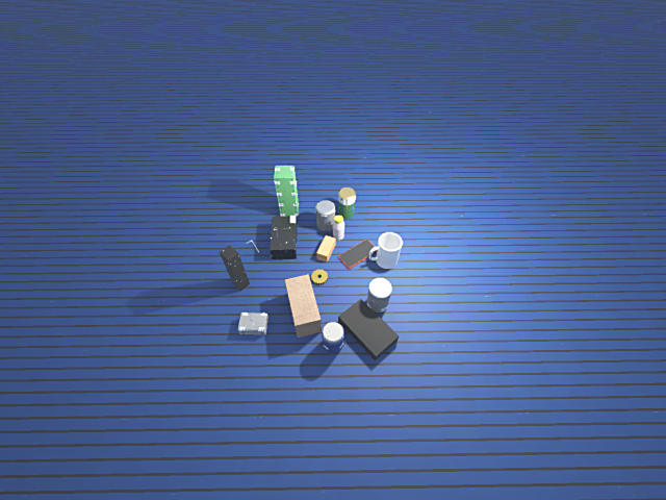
the depth at the surface at 66,388 (meters)? Leave out the unit. -> 1.06
Please report the distance between the lens and the surface at 311,315. I need it in meters. Leave out the unit. -> 1.10
i need the depth for the surface at 360,285
I need it in meters. Leave out the unit. -> 1.27
Out of the mug at 385,255 and the surface at 493,97, which one is the farther away? -> surface at 493,97
does the box at 283,238 sit further than 0.5 meters away from the lens
Answer yes or no. -> yes
At what distance from the camera does the can at 325,215 appear (meters)? Leave out the unit. -> 1.34
